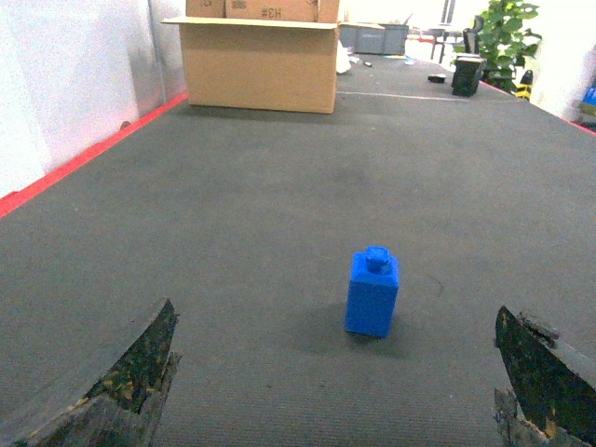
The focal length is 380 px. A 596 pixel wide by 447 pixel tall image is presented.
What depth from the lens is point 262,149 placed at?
2.841 feet

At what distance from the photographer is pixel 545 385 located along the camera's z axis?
0.080 metres

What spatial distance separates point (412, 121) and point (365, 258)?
91.3 centimetres

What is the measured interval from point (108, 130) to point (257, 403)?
0.844 meters

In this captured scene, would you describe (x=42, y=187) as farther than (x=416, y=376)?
Yes

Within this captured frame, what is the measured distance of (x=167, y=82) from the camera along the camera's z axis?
126.3 centimetres

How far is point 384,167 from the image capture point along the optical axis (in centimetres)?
79.8

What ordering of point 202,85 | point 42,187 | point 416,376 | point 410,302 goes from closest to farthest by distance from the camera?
point 416,376 < point 410,302 < point 42,187 < point 202,85

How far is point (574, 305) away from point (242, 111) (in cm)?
100.7

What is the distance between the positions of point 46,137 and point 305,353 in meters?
0.676

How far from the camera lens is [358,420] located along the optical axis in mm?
310

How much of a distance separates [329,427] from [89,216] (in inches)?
18.97

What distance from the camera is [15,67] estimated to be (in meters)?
0.632

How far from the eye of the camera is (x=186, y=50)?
110.9 centimetres

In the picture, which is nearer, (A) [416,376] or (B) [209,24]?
(A) [416,376]

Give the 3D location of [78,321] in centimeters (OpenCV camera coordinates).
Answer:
(-23.7, 9.3, 38.9)

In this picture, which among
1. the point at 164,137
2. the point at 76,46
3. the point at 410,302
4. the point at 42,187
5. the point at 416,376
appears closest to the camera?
the point at 416,376

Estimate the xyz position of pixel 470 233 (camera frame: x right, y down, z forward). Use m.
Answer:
(0.249, 0.000, 0.567)

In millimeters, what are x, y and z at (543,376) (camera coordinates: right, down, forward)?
(51, 31, 81)

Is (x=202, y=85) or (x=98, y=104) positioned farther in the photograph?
(x=202, y=85)

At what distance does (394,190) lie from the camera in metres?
0.692

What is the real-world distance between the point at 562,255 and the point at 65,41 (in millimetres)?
971

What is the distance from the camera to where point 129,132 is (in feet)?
3.124
